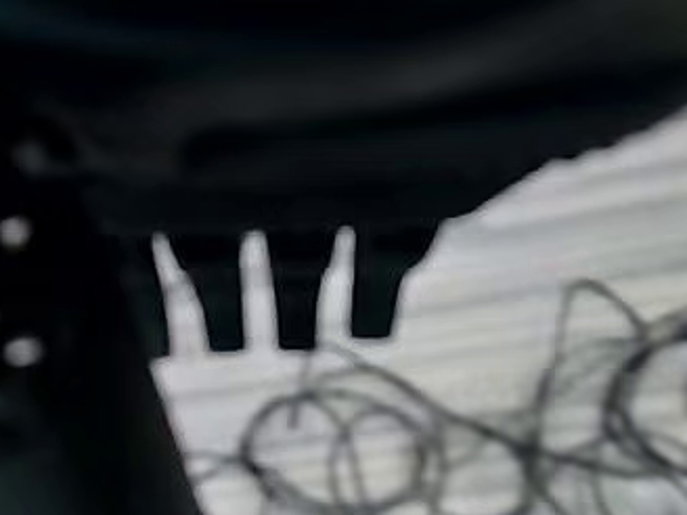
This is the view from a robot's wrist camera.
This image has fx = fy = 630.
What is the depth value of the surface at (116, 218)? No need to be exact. Its depth is about 68 mm.
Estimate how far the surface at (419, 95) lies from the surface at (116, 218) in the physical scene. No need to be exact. They're about 34 mm apart.
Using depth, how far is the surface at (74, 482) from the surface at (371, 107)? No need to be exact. Just about 48 mm.
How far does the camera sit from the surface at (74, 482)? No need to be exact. 61 mm from the camera.
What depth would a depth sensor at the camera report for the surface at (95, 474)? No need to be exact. That's 63 mm.
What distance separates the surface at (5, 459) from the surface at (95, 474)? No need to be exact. Straight line: 10 mm.
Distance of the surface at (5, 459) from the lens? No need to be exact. The camera is 57 mm from the surface at (5, 459).
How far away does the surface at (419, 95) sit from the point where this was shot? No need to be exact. Around 60 mm.
